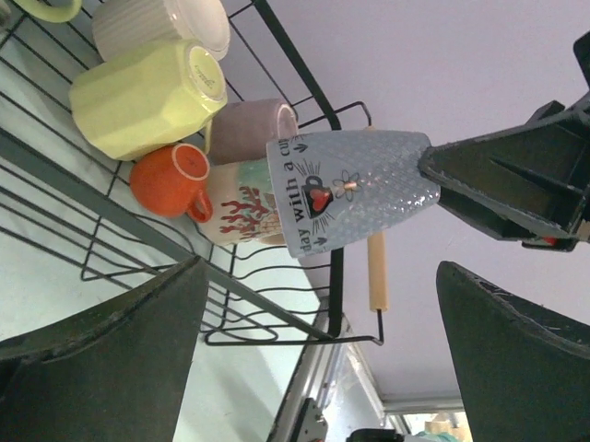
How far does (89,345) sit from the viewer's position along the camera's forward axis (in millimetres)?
79

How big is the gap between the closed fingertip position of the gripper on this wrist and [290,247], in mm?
57

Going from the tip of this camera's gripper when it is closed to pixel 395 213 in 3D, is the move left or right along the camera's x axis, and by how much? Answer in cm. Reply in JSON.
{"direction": "right", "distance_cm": 4.4}

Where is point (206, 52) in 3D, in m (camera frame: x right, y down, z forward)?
(-0.071, -0.138, 0.328)

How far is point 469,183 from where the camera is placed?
0.198m

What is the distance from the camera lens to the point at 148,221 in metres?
0.402

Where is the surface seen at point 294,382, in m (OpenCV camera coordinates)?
(0.000, 0.245, 0.599)

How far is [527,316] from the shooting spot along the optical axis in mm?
87

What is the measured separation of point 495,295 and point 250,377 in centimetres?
44.0

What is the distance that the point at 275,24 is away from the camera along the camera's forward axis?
437mm

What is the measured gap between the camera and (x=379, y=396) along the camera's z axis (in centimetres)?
82.9

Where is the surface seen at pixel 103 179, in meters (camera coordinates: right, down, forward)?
(-0.170, -0.037, 0.366)

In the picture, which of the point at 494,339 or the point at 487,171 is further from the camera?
the point at 487,171

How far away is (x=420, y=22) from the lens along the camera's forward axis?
1.611ft

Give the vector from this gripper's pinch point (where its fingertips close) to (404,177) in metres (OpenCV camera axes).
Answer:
(0.047, -0.041, 0.055)

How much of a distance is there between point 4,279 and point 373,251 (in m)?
0.313

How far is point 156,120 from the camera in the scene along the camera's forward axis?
0.322 m

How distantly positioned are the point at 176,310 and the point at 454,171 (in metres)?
0.151

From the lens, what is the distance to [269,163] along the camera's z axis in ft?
0.685

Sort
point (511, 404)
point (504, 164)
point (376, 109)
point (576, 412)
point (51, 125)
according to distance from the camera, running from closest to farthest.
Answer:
point (576, 412), point (511, 404), point (504, 164), point (51, 125), point (376, 109)

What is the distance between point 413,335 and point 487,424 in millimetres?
697

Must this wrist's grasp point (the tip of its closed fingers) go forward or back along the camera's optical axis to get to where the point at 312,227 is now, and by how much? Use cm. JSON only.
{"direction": "forward", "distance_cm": 5.2}

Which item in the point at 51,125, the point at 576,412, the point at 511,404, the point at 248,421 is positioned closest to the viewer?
the point at 576,412

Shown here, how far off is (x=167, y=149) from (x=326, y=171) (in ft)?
0.676

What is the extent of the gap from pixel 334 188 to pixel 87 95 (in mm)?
241

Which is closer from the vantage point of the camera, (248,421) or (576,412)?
(576,412)
